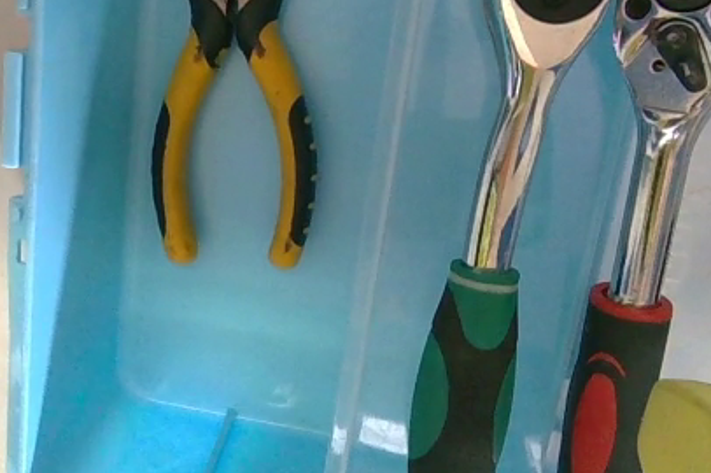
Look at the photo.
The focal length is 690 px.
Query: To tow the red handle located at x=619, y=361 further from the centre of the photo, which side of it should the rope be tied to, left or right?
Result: right
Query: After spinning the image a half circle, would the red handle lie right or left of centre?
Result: left
